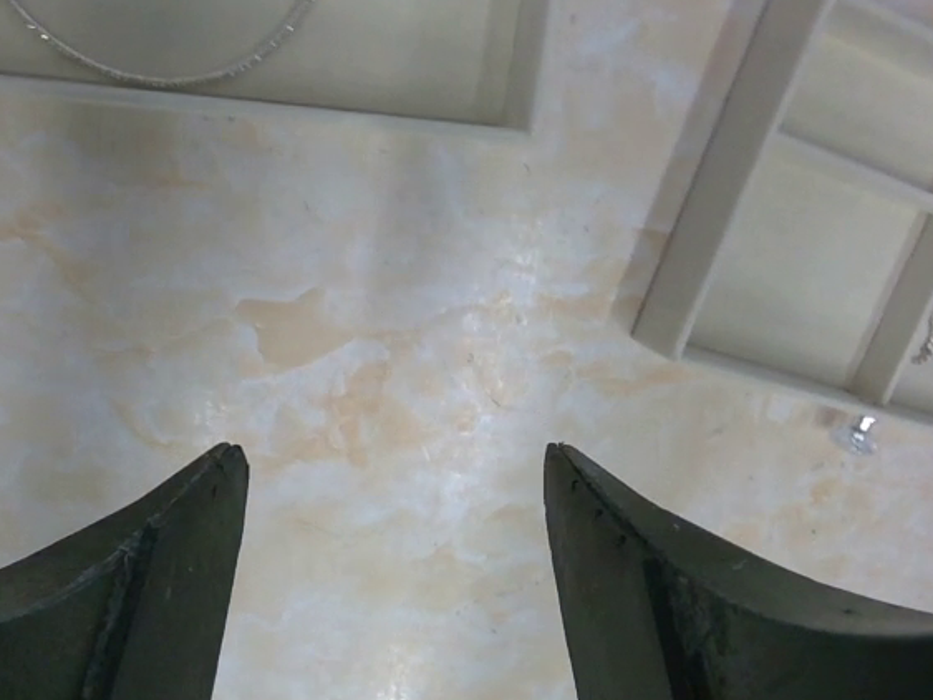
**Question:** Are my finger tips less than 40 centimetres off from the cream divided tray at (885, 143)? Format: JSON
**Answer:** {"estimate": true}

